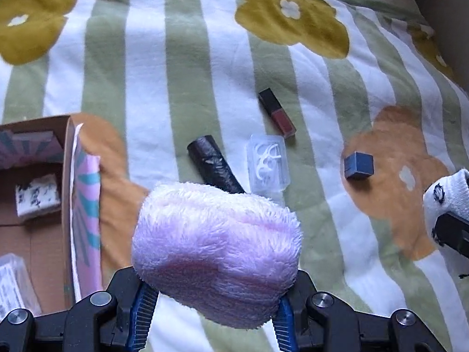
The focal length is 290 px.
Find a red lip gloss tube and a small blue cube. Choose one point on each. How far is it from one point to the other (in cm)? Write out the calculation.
Red lip gloss tube: pixel (268, 99), depth: about 43.6 cm
Small blue cube: pixel (358, 164), depth: about 41.3 cm
Offset in the image plane: about 17.6 cm
Depth offset = 43.6 - 41.3 = 2.3 cm
Total distance = sqrt(offset in the image plane^2 + depth offset^2) = sqrt(17.6^2 + 2.3^2) = 17.7 cm
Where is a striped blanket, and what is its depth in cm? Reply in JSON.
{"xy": [164, 46], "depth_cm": 43.5}
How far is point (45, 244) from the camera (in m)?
0.317
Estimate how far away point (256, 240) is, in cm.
7.5
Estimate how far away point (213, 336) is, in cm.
29.8
